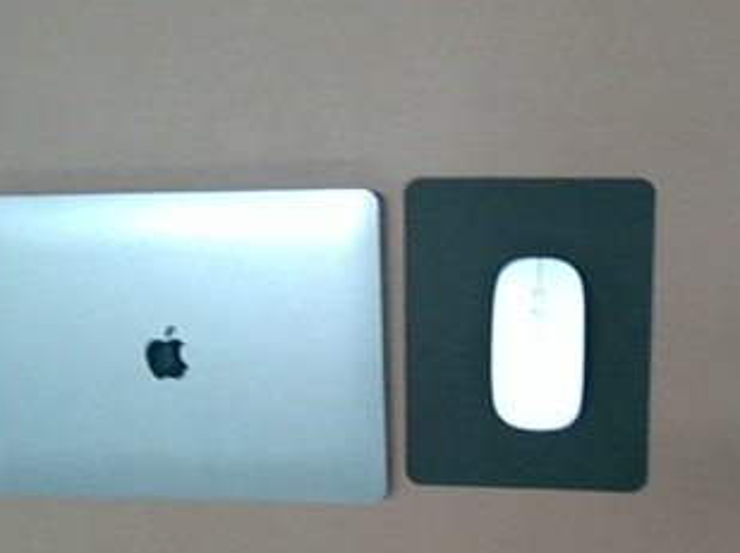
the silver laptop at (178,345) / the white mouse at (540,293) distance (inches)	9.8
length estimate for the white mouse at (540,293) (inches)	4.5
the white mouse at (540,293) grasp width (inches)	2.3
